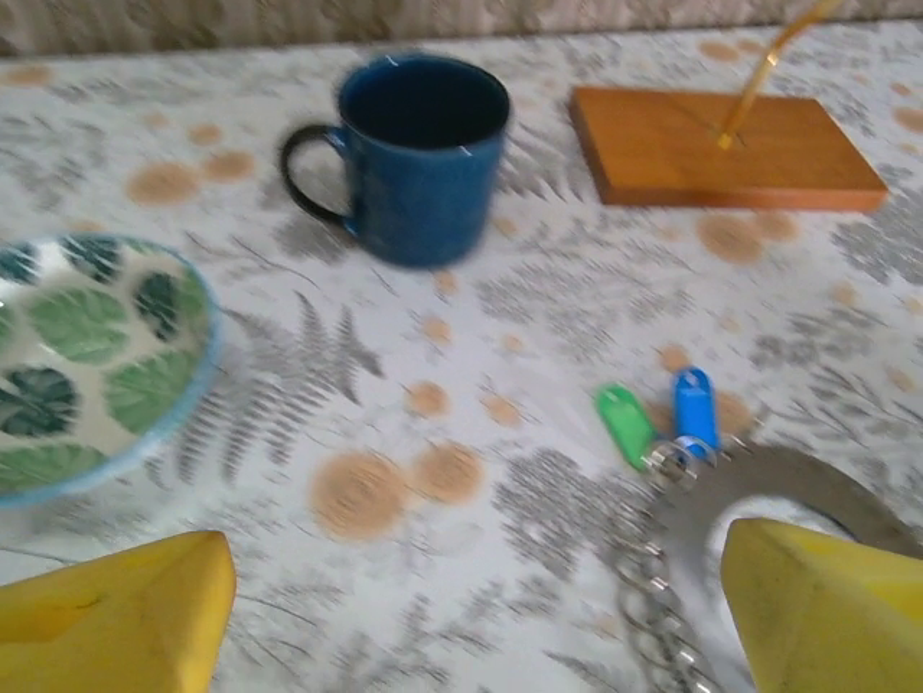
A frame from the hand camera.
(1) Sorting detections by x ascending, would the leaf-patterned bowl at (x=107, y=316) come before or after an object sitting exactly at the image centre?
Solution: Before
(2) Is the leaf-patterned bowl at (x=107, y=316) less or more of a hazard to an arm working on the right side of the view than to one on the left?
Solution: Less
(3) Suppose the picture is rotated 270 degrees counterclockwise. Is the green tag at (x=629, y=426) then in the top or bottom half?
Solution: Bottom
